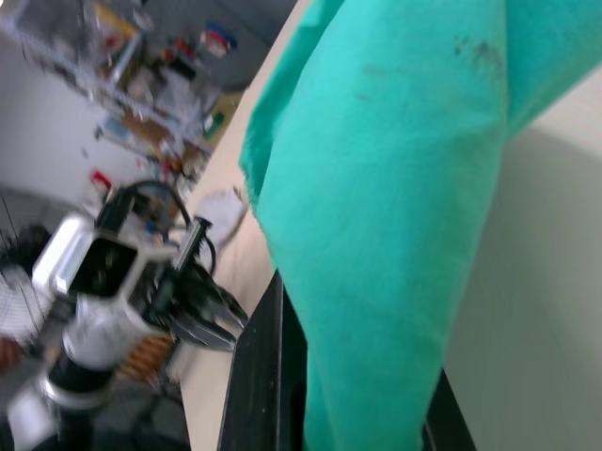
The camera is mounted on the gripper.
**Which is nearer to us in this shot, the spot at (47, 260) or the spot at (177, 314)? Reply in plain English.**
The spot at (47, 260) is nearer.

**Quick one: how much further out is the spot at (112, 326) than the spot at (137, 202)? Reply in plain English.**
Close to 0.049 m.

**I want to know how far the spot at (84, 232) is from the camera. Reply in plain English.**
0.221 m, roughly.

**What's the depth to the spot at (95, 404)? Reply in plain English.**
Roughly 0.371 m from the viewpoint.

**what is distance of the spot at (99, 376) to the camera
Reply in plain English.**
About 0.358 m from the camera.

